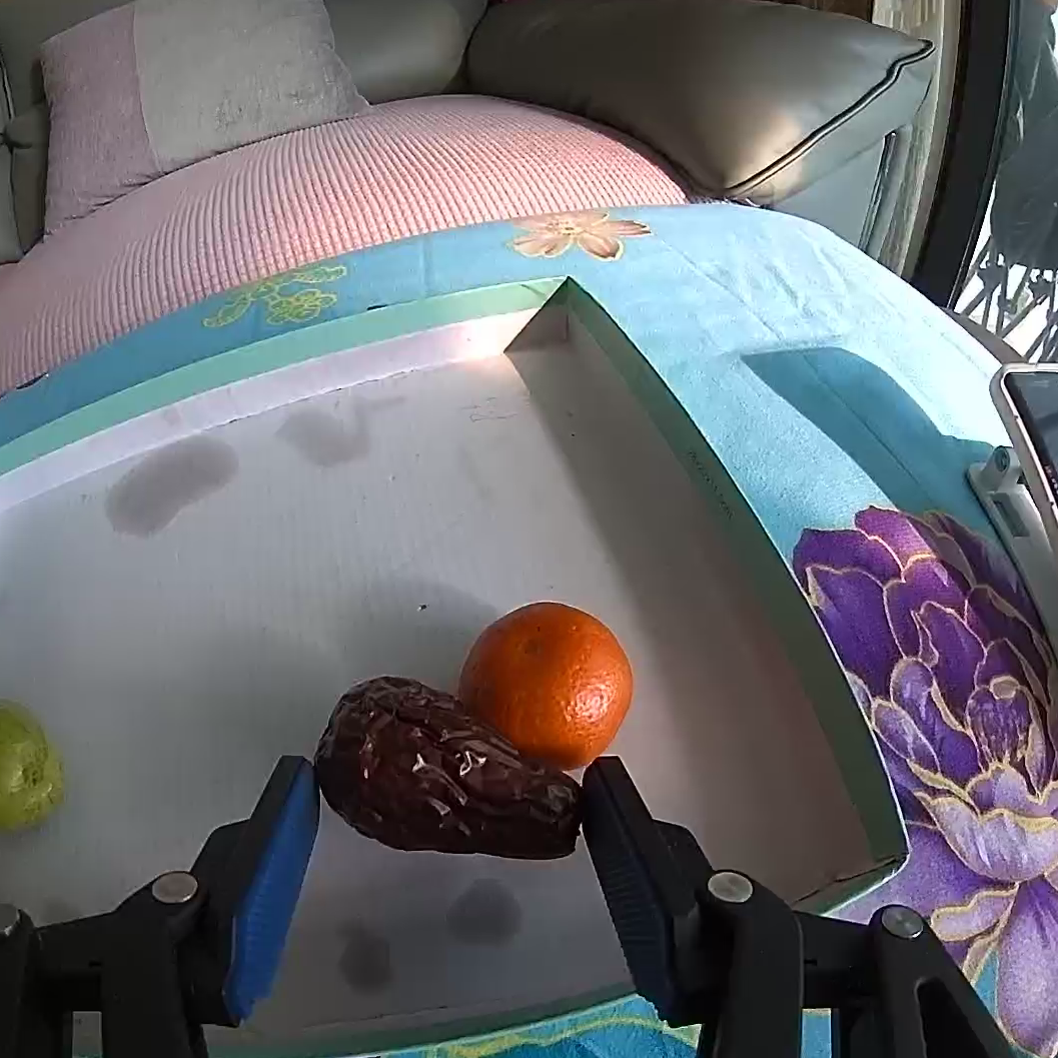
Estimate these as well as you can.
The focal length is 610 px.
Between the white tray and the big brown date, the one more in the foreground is the big brown date.
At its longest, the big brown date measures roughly 5.2 cm.
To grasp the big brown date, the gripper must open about 2.7 cm.
